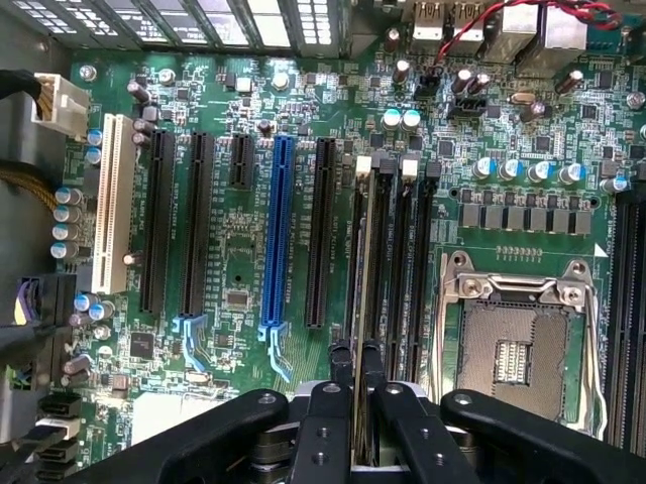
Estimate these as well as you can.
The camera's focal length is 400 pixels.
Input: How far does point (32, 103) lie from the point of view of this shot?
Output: Somewhere near 179mm.
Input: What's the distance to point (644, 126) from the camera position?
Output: The depth is 189mm.
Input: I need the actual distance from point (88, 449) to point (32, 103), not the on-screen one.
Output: They're about 173mm apart.
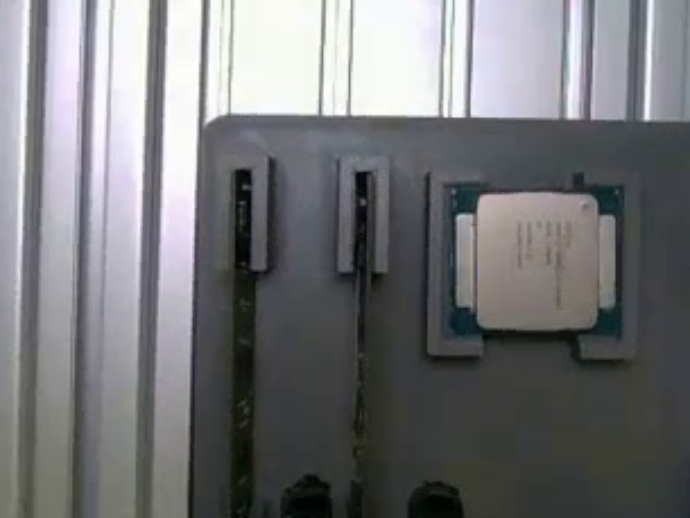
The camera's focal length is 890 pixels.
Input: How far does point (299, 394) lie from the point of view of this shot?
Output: Somewhere near 284mm.
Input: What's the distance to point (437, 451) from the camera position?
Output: The depth is 286mm.
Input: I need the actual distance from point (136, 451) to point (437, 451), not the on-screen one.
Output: They're about 99mm apart.
